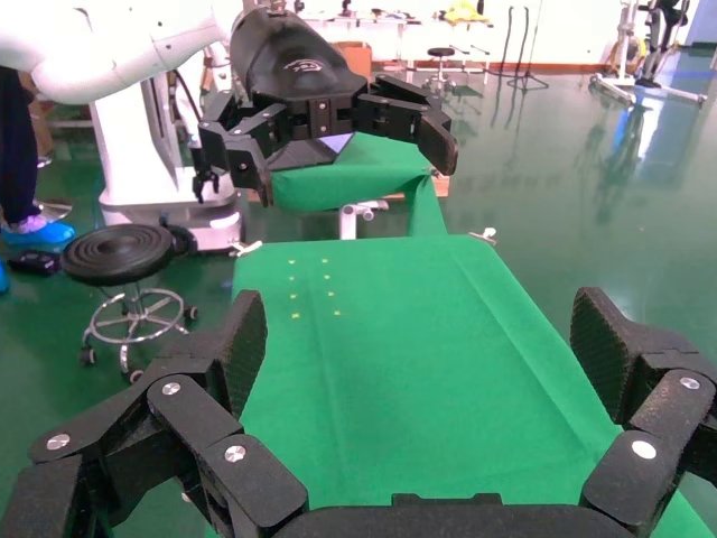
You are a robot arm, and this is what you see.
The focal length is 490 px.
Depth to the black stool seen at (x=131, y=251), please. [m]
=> Its depth is about 1.39 meters.
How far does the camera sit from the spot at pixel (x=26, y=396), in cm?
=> Approximately 141 centimeters.
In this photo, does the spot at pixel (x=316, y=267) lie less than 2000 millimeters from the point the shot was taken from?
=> Yes.
